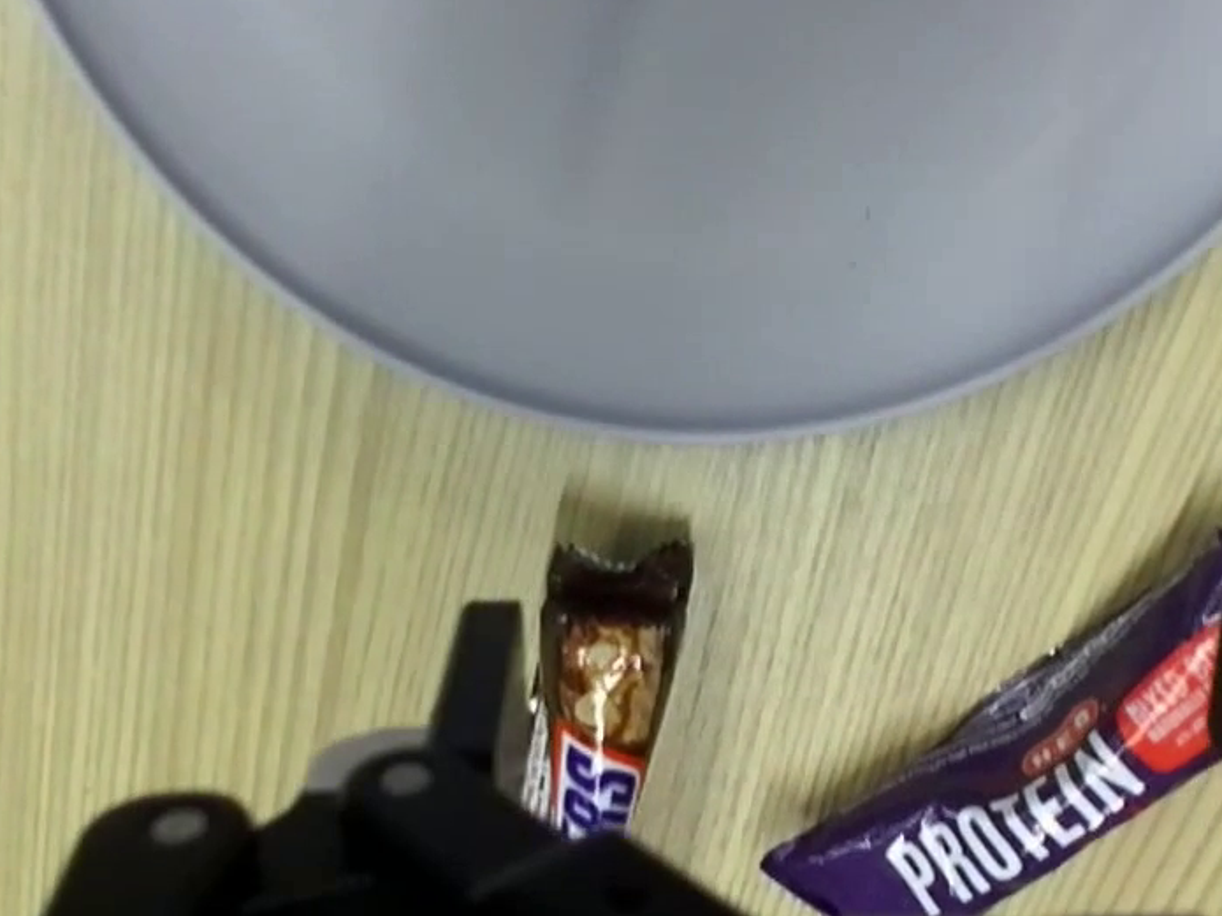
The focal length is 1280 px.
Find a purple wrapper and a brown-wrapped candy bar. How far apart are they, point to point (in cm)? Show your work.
Purple wrapper: pixel (1082, 741), depth ≈ 26.8 cm
Brown-wrapped candy bar: pixel (612, 609), depth ≈ 27.3 cm
Offset across the image ≈ 10.2 cm
Depth offset = 27.3 - 26.8 = 0.5 cm
Total distance = sqrt(offset across the image^2 + depth offset^2) = sqrt(10.2^2 + 0.5^2) = 10.2 cm
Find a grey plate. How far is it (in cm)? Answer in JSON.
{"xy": [707, 157], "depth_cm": 25.2}
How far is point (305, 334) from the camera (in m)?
0.277
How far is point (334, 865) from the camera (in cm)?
11.0
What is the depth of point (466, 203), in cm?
25.8
